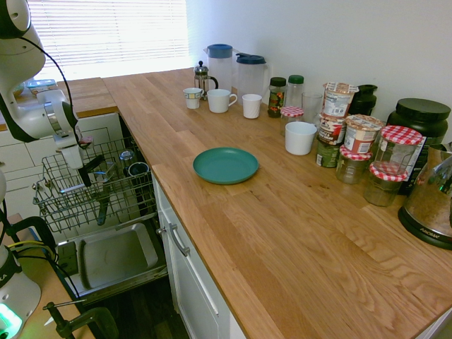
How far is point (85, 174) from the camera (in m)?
1.008
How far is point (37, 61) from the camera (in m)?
0.651
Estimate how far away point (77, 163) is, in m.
0.906
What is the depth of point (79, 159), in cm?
90.6
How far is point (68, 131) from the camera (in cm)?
91.7
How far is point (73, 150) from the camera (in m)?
0.894
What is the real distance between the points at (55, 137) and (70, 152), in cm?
7.8
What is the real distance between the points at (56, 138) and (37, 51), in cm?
33.3
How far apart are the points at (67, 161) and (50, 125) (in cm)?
13.4
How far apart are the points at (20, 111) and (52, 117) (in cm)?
7.9
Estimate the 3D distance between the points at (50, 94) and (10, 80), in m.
0.196
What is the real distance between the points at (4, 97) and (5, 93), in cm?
1.3
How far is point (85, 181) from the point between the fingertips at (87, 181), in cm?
1.4
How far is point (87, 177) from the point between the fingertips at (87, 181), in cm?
2.5
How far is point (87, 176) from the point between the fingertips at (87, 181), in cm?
2.8
